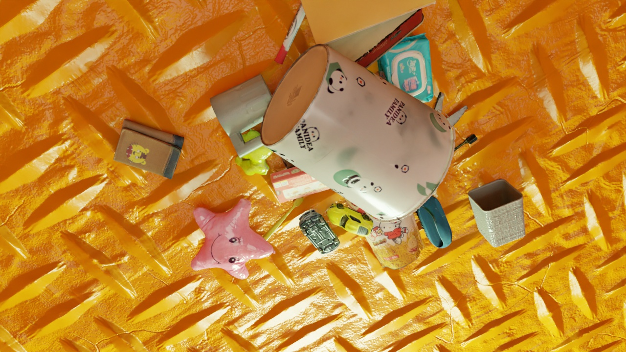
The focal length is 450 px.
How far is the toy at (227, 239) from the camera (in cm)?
93.4
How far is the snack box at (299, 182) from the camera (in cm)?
91.3
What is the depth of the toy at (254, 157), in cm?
87.5
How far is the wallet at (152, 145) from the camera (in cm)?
85.6
